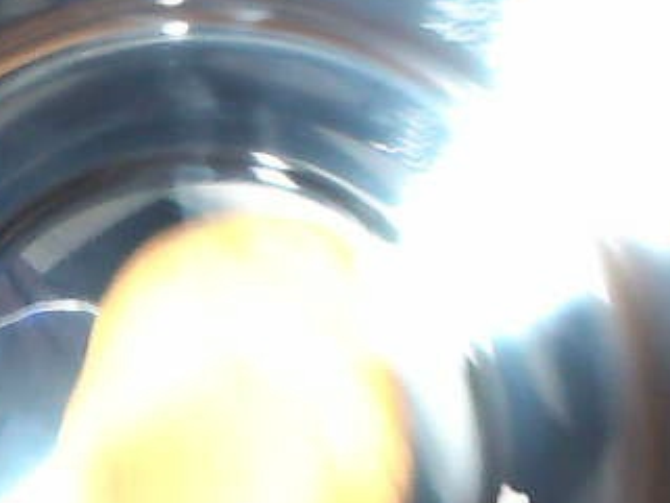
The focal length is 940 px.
<question>Please tell me the depth of the spot at pixel (42, 151) as seen from the camera. Measure in mm. A rough figure will do.</question>
<answer>187mm.</answer>
<question>I need to know which is nearer the camera, the spot at pixel (111, 88) or the spot at pixel (357, 426).</question>
<answer>The spot at pixel (357, 426).</answer>
<question>Taking depth into account, what's the distance between the spot at pixel (357, 426) and the orange-brown potato at (234, 483) in mm? A rough figure will do.</question>
<answer>22mm.</answer>
